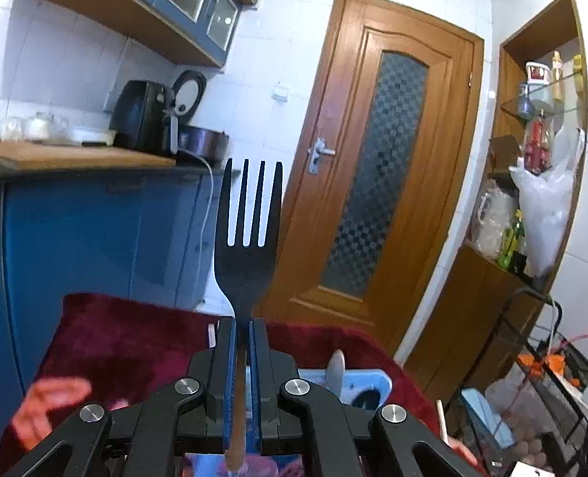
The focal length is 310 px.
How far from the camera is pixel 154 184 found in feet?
2.799

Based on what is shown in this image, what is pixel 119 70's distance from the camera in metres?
1.053

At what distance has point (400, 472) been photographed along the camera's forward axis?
5.0 centimetres

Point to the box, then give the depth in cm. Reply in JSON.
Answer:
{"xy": [357, 396], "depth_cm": 30.5}

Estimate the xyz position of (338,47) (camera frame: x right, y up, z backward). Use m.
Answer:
(0.263, 0.967, -1.349)

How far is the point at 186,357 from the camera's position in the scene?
39.4 centimetres

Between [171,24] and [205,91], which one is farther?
[205,91]

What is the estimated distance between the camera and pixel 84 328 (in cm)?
35.2

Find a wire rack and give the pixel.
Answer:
[567, 379]

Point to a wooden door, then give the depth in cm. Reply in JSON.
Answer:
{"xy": [392, 164], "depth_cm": 145.4}

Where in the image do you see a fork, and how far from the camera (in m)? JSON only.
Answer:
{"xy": [247, 268], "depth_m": 0.119}

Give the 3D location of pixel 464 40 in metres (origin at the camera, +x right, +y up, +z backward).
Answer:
(0.997, 1.078, -1.248)

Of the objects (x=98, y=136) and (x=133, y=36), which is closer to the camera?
(x=98, y=136)

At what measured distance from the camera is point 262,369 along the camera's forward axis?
8.6 cm

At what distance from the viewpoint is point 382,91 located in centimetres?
138.2

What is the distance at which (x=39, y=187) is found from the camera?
1.398 ft

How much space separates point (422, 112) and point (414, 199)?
1.472 feet

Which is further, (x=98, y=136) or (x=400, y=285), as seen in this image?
(x=400, y=285)

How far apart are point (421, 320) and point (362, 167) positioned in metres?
0.865

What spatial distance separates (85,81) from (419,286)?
1.838 m

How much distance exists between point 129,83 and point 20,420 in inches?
45.60
